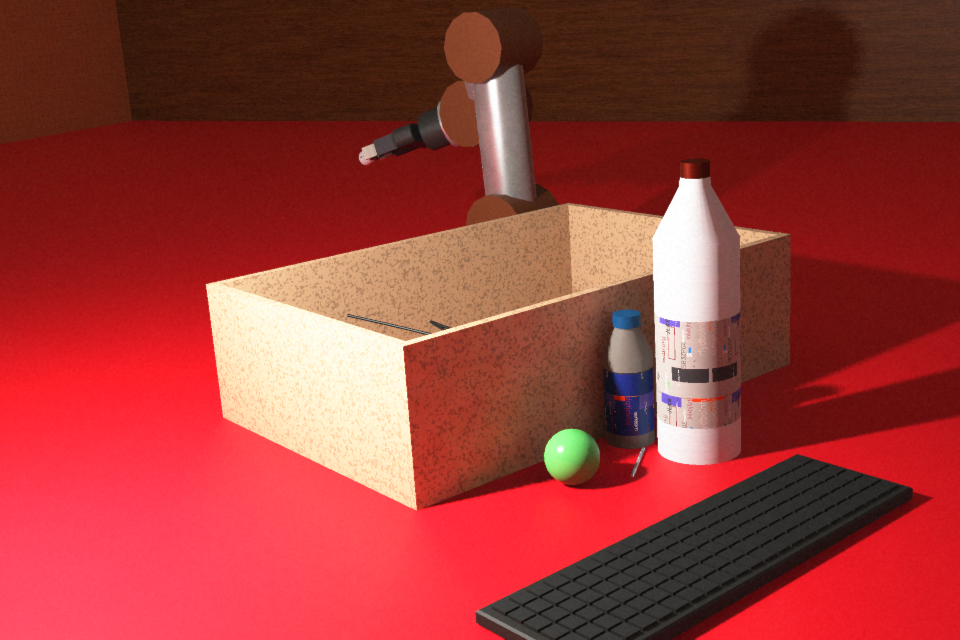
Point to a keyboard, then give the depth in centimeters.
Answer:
[698, 557], 103.2 centimeters

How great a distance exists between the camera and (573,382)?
1.311 meters

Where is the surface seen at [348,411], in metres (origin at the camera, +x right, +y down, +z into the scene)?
(-0.136, 0.095, 1.260)

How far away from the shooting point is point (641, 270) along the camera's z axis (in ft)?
5.621

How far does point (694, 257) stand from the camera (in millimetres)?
1205

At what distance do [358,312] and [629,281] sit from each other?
1.346 ft

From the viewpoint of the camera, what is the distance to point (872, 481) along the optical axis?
115.7 cm

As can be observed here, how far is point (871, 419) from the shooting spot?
135.7 centimetres

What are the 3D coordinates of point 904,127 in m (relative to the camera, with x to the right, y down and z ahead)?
(1.248, -0.566, 3.569)

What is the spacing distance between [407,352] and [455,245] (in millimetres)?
535

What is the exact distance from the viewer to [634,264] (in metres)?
1.721

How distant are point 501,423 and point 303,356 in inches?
9.04

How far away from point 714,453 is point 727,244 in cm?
22.0

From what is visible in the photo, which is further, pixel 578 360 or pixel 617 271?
pixel 617 271

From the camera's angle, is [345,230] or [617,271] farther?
[345,230]

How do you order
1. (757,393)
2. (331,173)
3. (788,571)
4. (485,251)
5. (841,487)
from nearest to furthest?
(788,571)
(841,487)
(757,393)
(485,251)
(331,173)

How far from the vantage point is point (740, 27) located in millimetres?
3859

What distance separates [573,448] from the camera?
3.962ft
